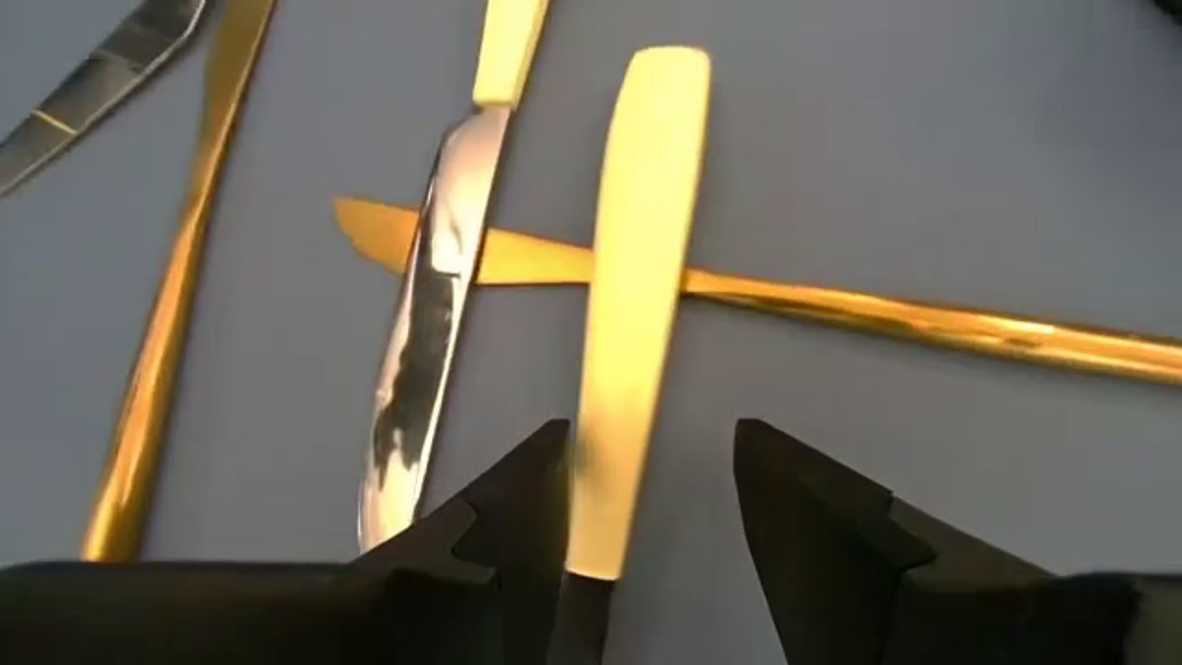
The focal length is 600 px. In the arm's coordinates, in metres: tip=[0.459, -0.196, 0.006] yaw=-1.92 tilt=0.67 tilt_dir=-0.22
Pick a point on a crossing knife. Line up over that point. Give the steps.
Crossing knife: at (429, 324)
Going straight down, the gripper lands at: (651, 443)
Gap right in the image ≈ -0.046 m
Gap up in the image ≈ 0.026 m
Image right, in the arm's axes = (cos(yaw), sin(yaw)) = (cos(-1.92), sin(-1.92)) = (-0.342, -0.940)
Image up, in the arm's axes = (-sin(yaw), cos(yaw)) = (0.940, -0.342)
Move = gap right * image right + gap up * image up = -0.046 * (-0.342, -0.940) + 0.026 * (0.940, -0.342) = (0.040, 0.034) m
Target = tip + move = (0.459, -0.196) + (0.040, 0.034) = (0.499, -0.162) m
Length of the move = sqrt(0.040^2 + 0.034^2) = 0.052 m
Lined up before the move (within 0.02 m)? 0.052 >= 0.02, so no
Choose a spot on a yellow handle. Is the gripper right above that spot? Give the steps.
Yellow handle: at (634, 278)
Going straight down, the gripper lands at: (651, 443)
Gap right in the image ≈ -0.003 m
Gap up in the image ≈ 0.028 m
Image right, in the arm's axes = (cos(yaw), sin(yaw)) = (cos(-1.92), sin(-1.92)) = (-0.342, -0.940)
Image up, in the arm's axes = (-sin(yaw), cos(yaw)) = (0.940, -0.342)
Move = gap right * image right + gap up * image up = -0.003 * (-0.342, -0.940) + 0.028 * (0.940, -0.342) = (0.027, -0.007) m
Target = tip + move = (0.459, -0.196) + (0.027, -0.007) = (0.486, -0.203) m
Length of the move = sqrt(0.027^2 + (-0.007)^2) = 0.028 m
Lined up (within 0.02 m)? 0.028 >= 0.02, so no
